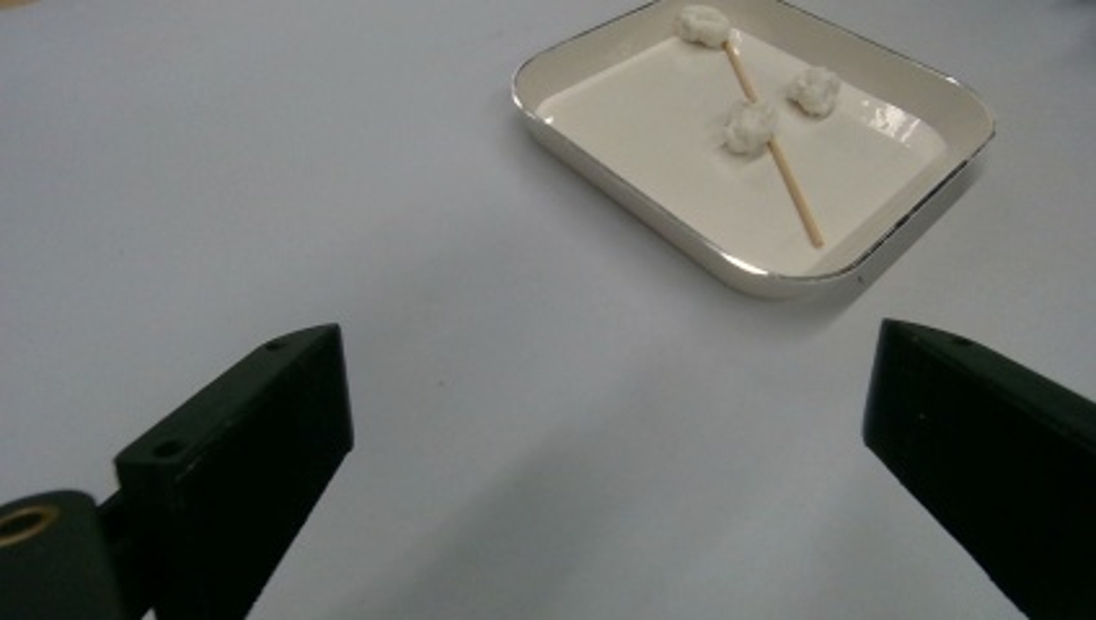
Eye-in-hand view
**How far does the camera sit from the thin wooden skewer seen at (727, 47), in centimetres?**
It's roughly 26.8cm from the lens.

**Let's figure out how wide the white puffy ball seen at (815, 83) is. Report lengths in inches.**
That'd be about 0.8in.

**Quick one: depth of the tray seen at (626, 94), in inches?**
The camera is 9.7in from the tray seen at (626, 94).

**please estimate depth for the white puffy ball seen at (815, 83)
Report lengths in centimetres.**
Depth: 23.2cm.

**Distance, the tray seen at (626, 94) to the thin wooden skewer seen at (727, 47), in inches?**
My estimate is 2.5in.

